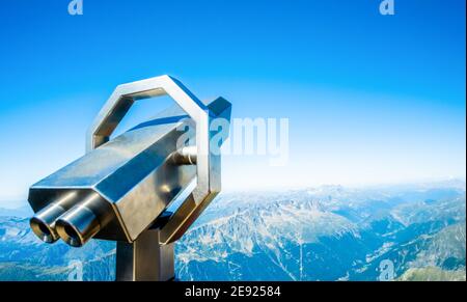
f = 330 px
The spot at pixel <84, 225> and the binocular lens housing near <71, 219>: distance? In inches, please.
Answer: 0.9in
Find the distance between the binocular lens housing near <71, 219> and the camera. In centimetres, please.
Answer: 49.4cm
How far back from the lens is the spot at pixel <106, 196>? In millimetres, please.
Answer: 518mm
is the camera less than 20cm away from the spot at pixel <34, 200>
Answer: nope
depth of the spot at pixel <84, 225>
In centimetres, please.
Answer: 50.5cm
